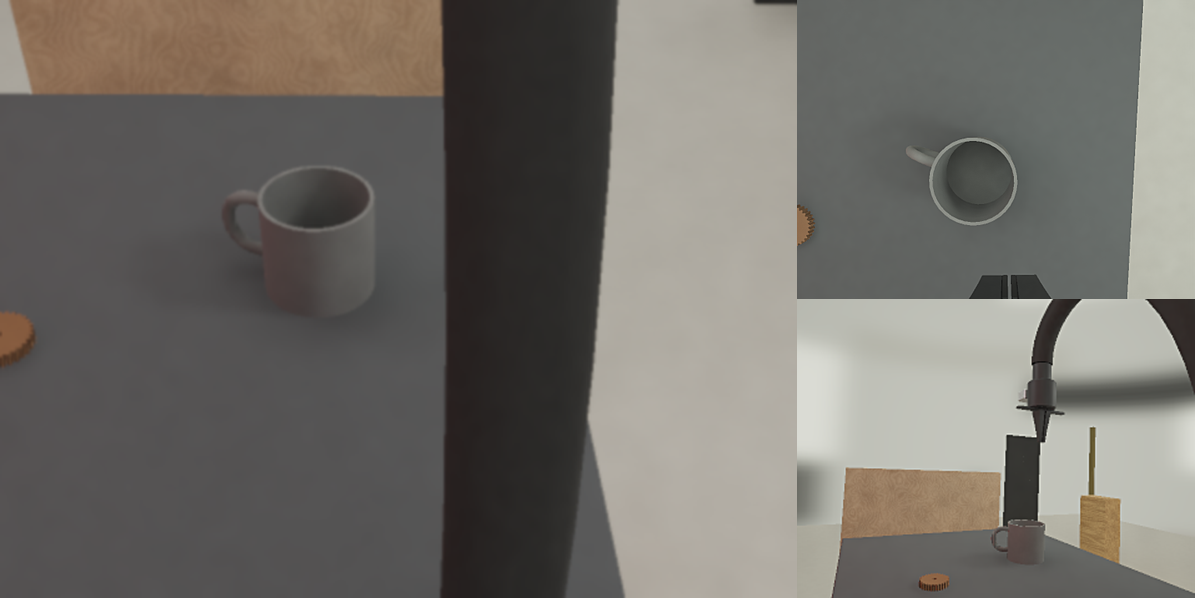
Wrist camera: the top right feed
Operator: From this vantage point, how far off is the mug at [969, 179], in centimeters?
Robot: 36.4
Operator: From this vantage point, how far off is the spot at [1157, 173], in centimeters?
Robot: 113.7
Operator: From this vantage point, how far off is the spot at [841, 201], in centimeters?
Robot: 37.2
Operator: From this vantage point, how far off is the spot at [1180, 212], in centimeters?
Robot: 114.3
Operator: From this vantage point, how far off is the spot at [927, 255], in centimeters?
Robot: 37.4
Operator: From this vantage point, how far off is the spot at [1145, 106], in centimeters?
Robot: 112.5
